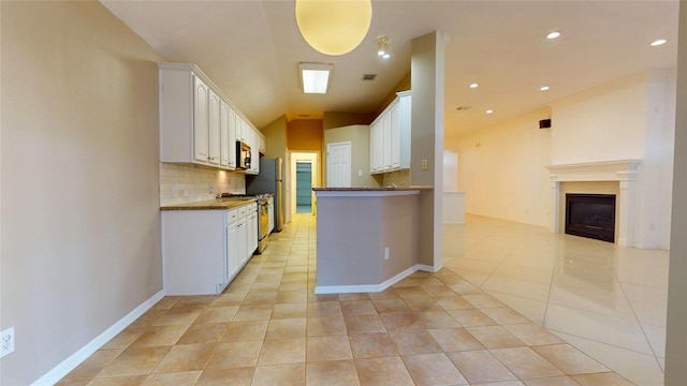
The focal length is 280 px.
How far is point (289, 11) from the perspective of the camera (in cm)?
307

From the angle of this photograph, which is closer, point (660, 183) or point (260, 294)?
point (260, 294)

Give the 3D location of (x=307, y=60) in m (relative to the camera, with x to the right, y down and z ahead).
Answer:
(-0.56, -2.07, 4.32)

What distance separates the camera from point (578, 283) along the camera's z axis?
10.0 ft

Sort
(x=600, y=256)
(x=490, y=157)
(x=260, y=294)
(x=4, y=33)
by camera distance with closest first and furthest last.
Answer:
(x=4, y=33)
(x=260, y=294)
(x=600, y=256)
(x=490, y=157)

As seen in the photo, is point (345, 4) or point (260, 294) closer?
point (345, 4)

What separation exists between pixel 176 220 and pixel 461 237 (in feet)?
16.6

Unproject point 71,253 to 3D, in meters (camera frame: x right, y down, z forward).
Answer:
(-1.71, 0.38, 1.74)

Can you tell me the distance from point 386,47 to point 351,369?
2.48m

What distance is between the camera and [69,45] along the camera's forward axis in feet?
5.63

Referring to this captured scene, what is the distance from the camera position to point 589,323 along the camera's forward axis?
7.31ft

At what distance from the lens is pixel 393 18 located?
3.13 meters

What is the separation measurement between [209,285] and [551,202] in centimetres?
726

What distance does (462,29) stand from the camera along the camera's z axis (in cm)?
335

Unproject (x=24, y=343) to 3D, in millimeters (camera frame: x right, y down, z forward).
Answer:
(-1653, 781, 1435)

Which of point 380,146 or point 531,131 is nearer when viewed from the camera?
point 380,146

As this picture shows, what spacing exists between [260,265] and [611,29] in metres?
5.35

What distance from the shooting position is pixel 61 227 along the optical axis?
1.66 metres

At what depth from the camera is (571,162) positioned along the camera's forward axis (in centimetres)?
591

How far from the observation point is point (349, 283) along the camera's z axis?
9.52 ft

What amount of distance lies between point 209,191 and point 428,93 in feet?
11.3

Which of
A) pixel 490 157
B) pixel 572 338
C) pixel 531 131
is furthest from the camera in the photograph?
pixel 490 157

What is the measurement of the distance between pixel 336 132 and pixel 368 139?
33.7 inches
